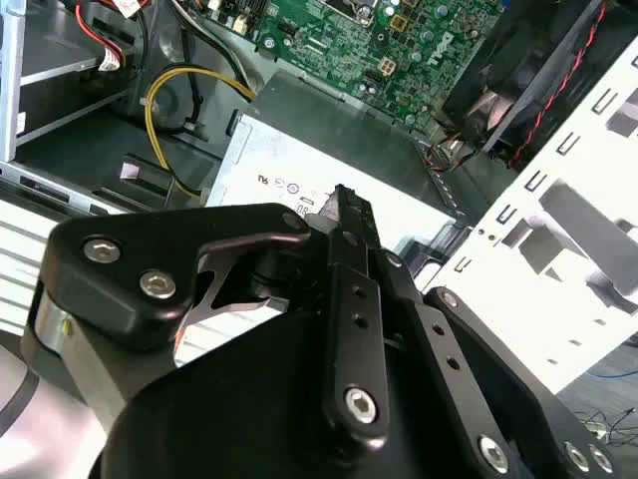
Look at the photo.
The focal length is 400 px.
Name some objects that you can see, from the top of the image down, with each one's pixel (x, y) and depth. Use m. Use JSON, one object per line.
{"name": "green motherboard", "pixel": [403, 59], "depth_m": 0.311}
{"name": "black cooling fan", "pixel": [540, 60], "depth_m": 0.196}
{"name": "yellow cable", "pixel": [165, 76], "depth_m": 0.276}
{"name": "open metal computer case", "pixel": [521, 201], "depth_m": 0.204}

